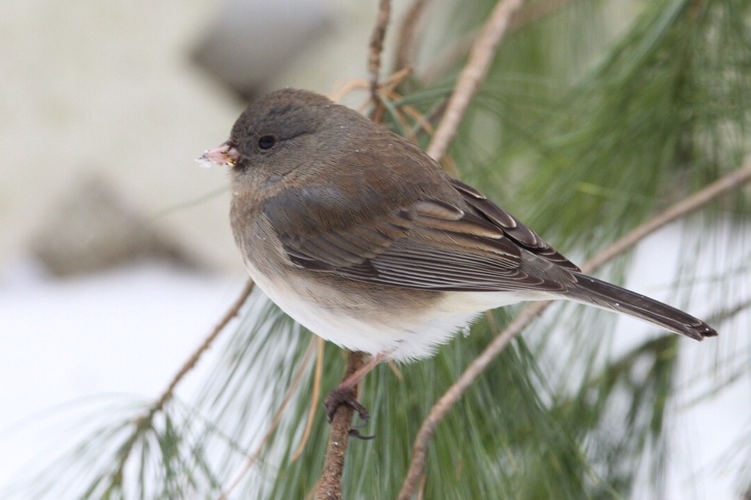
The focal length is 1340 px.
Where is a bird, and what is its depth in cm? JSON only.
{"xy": [386, 238], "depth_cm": 36.0}
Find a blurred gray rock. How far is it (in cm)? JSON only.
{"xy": [101, 233], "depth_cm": 69.8}
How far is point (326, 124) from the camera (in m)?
0.374
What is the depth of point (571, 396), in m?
0.399
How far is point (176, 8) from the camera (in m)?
0.644
